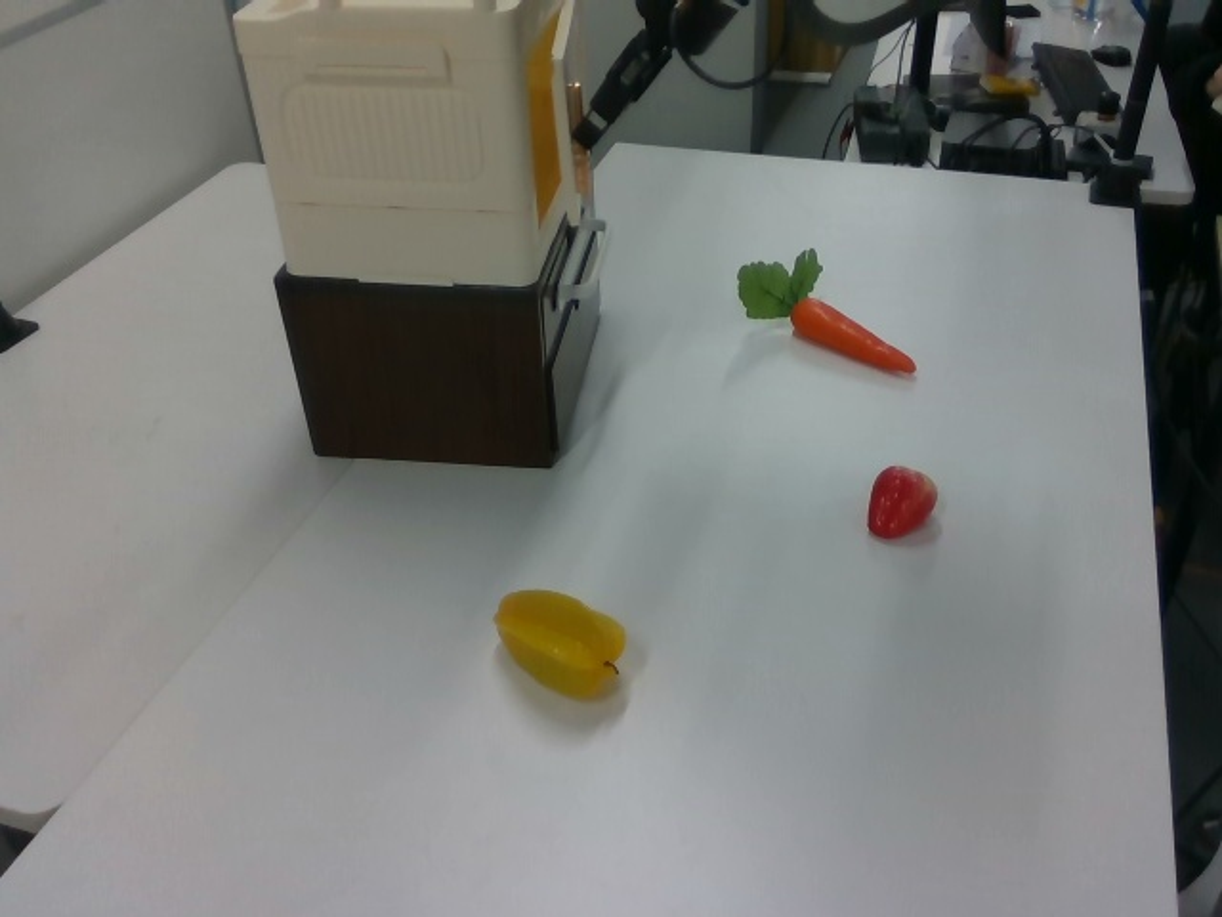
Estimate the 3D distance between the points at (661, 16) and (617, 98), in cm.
7.4
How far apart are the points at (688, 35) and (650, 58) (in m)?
0.037
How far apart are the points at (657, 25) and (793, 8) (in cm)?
14.3
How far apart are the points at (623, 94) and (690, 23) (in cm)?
7.7
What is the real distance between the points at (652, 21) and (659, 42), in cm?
1.7
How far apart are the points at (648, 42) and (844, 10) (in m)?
0.201
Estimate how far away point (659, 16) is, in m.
0.949
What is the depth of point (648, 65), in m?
0.969
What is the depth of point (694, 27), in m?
0.949
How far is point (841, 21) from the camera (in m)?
0.823
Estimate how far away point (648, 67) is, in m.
0.970
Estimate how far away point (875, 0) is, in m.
0.807
